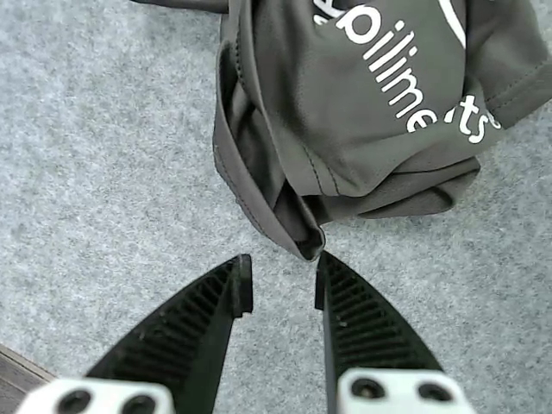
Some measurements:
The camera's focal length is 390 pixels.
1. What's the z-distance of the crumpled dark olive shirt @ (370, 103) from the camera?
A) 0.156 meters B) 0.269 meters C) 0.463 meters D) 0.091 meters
A
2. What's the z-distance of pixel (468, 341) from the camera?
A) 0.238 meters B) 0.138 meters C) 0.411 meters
A
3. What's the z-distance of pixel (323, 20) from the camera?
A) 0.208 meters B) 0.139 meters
B
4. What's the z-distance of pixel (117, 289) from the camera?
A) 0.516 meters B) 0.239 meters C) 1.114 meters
B
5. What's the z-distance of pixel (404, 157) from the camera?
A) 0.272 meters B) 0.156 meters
B
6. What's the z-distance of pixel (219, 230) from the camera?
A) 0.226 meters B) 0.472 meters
A
